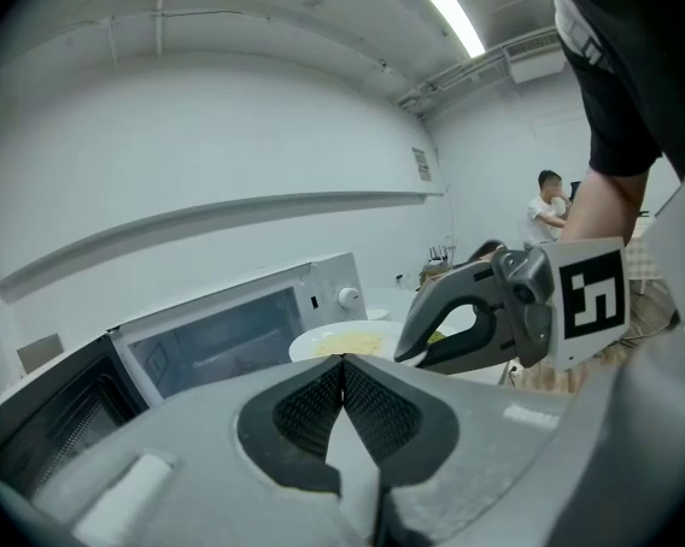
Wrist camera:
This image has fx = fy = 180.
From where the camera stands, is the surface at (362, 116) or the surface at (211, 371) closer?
surface at (211, 371)
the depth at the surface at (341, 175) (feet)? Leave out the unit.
5.3
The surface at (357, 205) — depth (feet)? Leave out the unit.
6.2
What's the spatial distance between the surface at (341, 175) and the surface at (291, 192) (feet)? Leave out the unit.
1.9
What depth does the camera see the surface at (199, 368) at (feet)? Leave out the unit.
1.3
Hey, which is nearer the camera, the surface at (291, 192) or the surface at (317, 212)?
surface at (291, 192)
